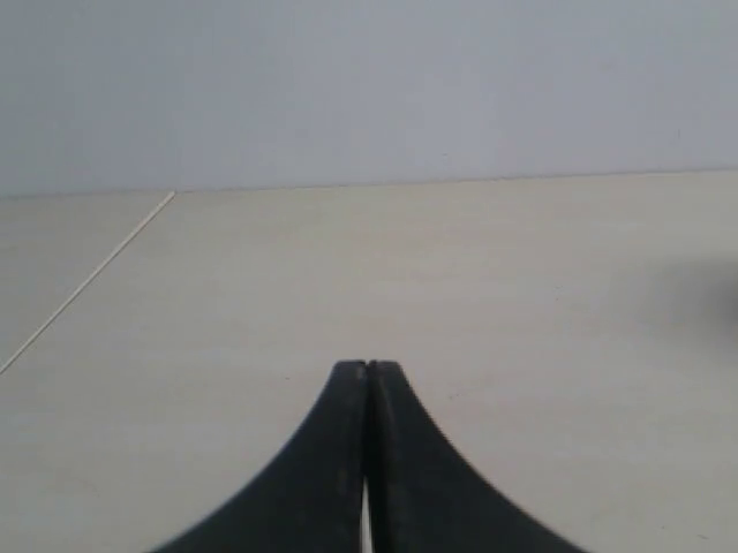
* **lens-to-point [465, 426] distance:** 0.36 m.
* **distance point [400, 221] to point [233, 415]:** 0.29 m.
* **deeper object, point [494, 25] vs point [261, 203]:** Point [261, 203].
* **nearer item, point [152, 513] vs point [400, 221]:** Point [152, 513].
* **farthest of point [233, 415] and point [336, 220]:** Point [336, 220].
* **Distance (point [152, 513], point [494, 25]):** 0.52 m.
